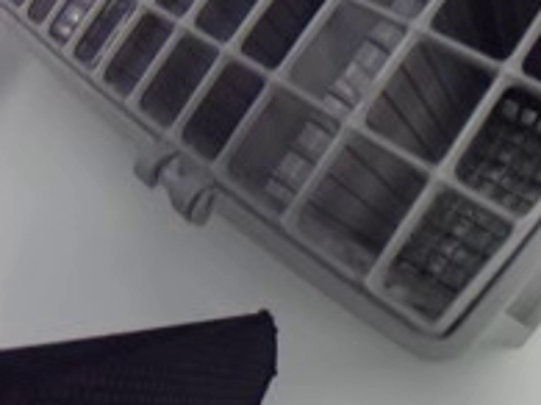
Seen from the camera, which is farther off, the point at (309, 256) or the point at (525, 384)?
(A) the point at (309, 256)
(B) the point at (525, 384)

B

does the point at (353, 342) exceed 440 mm in distance from the camera
(A) No
(B) Yes

A

For this image, determine the depth of the point at (287, 378).
(A) 221 mm
(B) 376 mm

A

Going by depth from the camera, is the point at (15, 198) the nearer one relative to the point at (276, 312)?
(A) Yes
(B) No

B

Estimate the distance between the camera and the point at (70, 239).
(A) 139 mm
(B) 289 mm
(C) 67 mm
(D) 33 mm

B

Distance, the point at (276, 312) to the point at (309, 256)?
(A) 125 mm
(B) 72 mm
(C) 41 mm
(D) 24 mm

A

dist the point at (353, 342) to the point at (287, 378)?
(A) 3 mm
(B) 29 mm
(C) 13 mm
(D) 6 mm

B

